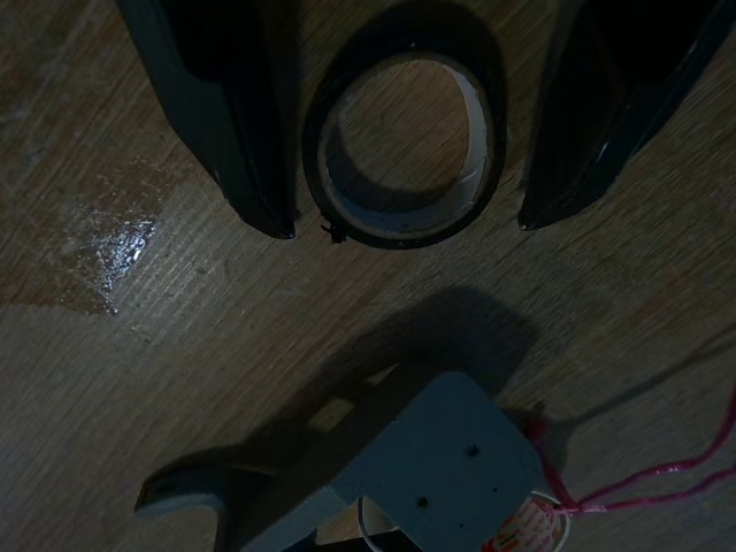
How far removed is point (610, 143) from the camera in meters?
0.077
